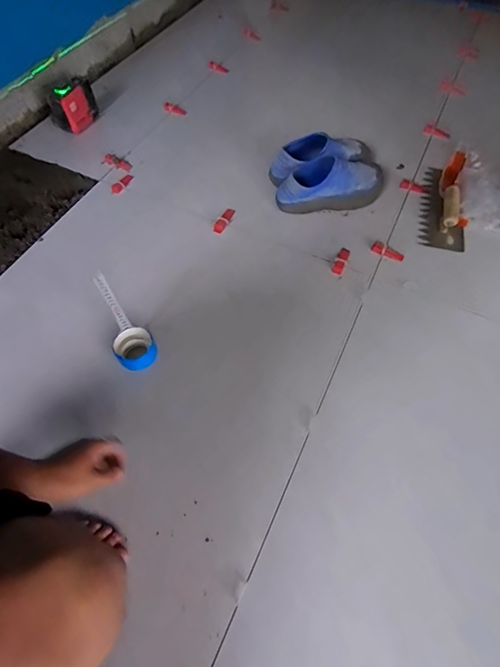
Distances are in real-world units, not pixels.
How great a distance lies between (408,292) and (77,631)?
779mm

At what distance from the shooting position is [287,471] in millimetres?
622

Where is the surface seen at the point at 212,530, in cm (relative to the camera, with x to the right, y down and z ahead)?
(-5.8, 30.5, 59.1)

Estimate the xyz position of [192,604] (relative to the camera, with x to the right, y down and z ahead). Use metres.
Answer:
(-0.082, 0.387, 0.546)

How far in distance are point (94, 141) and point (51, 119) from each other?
13.8 centimetres

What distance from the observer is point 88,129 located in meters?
1.10

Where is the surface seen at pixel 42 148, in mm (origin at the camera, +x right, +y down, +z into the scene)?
(-587, -521, 1079)

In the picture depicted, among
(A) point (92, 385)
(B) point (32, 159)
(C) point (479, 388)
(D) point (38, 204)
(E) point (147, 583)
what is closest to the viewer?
(E) point (147, 583)

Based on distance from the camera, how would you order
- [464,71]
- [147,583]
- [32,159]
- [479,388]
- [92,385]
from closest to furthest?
[147,583]
[479,388]
[92,385]
[32,159]
[464,71]

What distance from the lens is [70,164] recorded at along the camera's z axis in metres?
1.05

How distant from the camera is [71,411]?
78.2 centimetres

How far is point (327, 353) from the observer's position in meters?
0.73

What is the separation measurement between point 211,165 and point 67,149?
1.393 ft

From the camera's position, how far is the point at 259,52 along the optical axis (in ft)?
4.50

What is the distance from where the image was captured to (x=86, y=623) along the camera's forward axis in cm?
23.4

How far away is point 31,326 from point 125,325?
0.26 metres

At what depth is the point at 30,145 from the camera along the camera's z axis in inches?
42.50

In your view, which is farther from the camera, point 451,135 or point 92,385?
point 451,135

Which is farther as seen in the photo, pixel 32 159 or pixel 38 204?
pixel 32 159

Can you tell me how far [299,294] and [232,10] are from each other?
1.40 meters

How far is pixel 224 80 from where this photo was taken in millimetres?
1231

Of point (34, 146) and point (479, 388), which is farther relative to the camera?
point (34, 146)

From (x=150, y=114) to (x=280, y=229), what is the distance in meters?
0.61
